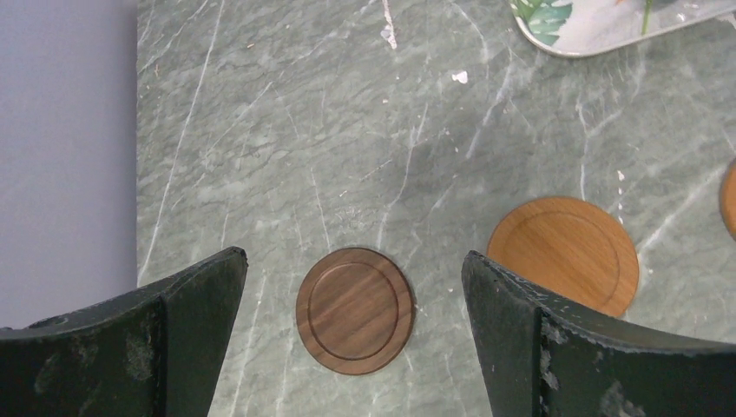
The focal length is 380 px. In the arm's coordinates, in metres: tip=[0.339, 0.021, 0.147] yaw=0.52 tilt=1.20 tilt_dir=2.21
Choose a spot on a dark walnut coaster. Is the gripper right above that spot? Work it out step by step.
Dark walnut coaster: at (353, 299)
Spot straight below the gripper: (409, 285)
Gap right in the picture: about -0.041 m
Gap up in the picture: about -0.010 m
Picture right, in the arm's axes = (cos(yaw), sin(yaw)) = (cos(0.52), sin(0.52)) = (0.868, 0.497)
Picture up, in the arm's axes = (-sin(yaw), cos(yaw)) = (-0.497, 0.868)
Move = gap right * picture right + gap up * picture up = -0.041 * (0.868, 0.497) + (-0.010) * (-0.497, 0.868) = (-0.031, -0.029) m
Goal = tip + move = (0.339, 0.021) + (-0.031, -0.029) = (0.308, -0.008) m
Distance to move = sqrt((-0.031)^2 + (-0.029)^2) = 0.042 m
Lined up (within 0.02 m)? 0.042 >= 0.02, so no
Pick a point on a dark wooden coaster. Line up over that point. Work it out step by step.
Dark wooden coaster: at (729, 182)
Spot straight below the gripper: (409, 285)
Gap right in the picture: about 0.199 m
Gap up in the picture: about 0.057 m
Picture right, in the arm's axes = (cos(yaw), sin(yaw)) = (cos(0.52), sin(0.52)) = (0.868, 0.497)
Picture up, in the arm's axes = (-sin(yaw), cos(yaw)) = (-0.497, 0.868)
Move = gap right * picture right + gap up * picture up = 0.199 * (0.868, 0.497) + 0.057 * (-0.497, 0.868) = (0.144, 0.148) m
Goal = tip + move = (0.339, 0.021) + (0.144, 0.148) = (0.483, 0.169) m
Distance to move = sqrt(0.144^2 + 0.148^2) = 0.206 m
Lined up to begin with (within 0.02 m)? 0.206 >= 0.02, so no
